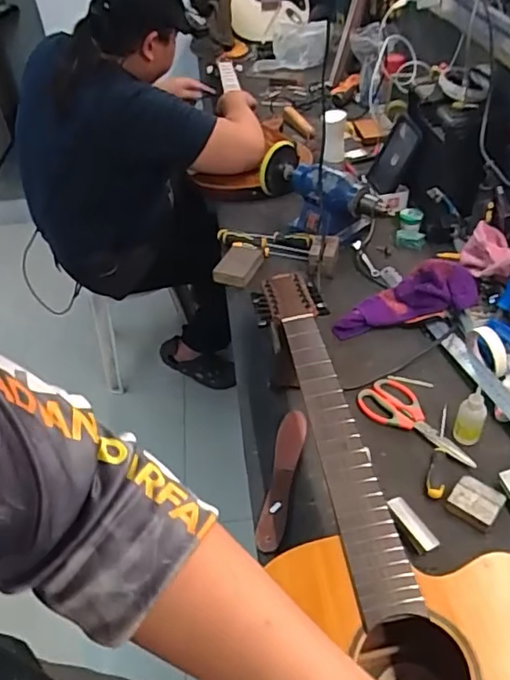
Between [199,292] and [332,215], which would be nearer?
[332,215]

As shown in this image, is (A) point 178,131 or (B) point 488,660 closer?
(B) point 488,660

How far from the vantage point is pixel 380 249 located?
3.926ft

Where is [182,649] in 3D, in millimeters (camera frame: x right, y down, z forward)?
(-44, 191, 342)

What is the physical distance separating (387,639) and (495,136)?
0.956 meters

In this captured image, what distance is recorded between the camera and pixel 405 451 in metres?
0.806

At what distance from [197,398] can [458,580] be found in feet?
4.830

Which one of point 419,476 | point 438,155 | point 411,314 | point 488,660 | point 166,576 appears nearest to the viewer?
point 166,576

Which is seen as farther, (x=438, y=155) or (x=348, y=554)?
(x=438, y=155)

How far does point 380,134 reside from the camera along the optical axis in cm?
156.3

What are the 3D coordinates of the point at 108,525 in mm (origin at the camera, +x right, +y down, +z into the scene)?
(-88, 112, 339)

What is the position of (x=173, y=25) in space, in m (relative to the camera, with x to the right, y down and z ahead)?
(-0.200, -0.772, 1.397)

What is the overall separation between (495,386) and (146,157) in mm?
1032

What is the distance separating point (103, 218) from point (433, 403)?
3.553 feet

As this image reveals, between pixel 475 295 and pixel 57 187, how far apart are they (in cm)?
115.9

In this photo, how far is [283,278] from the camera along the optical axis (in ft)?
3.336

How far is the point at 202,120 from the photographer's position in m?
1.348

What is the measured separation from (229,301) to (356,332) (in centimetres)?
27.1

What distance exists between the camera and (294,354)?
81.1 centimetres

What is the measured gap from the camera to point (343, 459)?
663 mm

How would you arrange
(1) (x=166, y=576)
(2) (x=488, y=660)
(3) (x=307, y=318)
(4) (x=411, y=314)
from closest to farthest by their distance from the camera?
(1) (x=166, y=576), (2) (x=488, y=660), (3) (x=307, y=318), (4) (x=411, y=314)

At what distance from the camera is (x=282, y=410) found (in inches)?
34.96

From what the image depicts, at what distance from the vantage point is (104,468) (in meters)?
0.356
